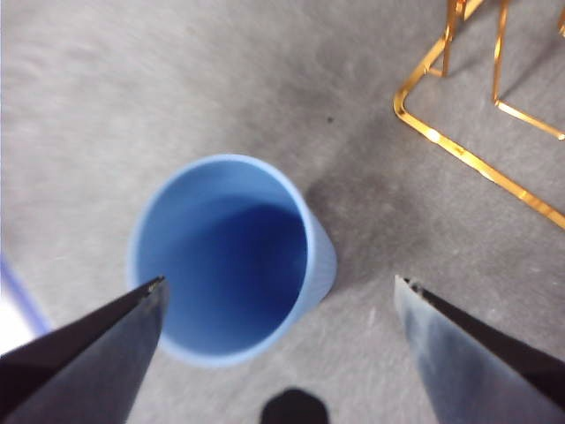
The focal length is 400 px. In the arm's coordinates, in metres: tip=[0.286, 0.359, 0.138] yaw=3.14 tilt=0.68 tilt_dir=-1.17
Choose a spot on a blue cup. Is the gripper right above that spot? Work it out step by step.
Blue cup: pixel (244, 255)
Spot straight below the gripper: (302, 290)
Gap right in the picture ≈ -0.060 m
Gap up in the picture ≈ 0.026 m
Picture right, in the arm's axes = (cos(yaw), sin(yaw)) = (cos(3.14), sin(3.14)) = (-1.000, 0.002)
Picture up, in the arm's axes = (-sin(yaw), cos(yaw)) = (-0.002, -1.000)
Move = gap right · picture right + gap up · picture up = -0.060 · (-1.000, 0.002) + 0.026 · (-0.002, -1.000) = (0.060, -0.026) m
Goal = tip + move = (0.286, 0.359) + (0.060, -0.026) = (0.346, 0.333) m
Distance to move = √(0.060² + (-0.026)²) = 0.065 m
Lined up (within 0.02 m)? 0.065 ≥ 0.02, so no
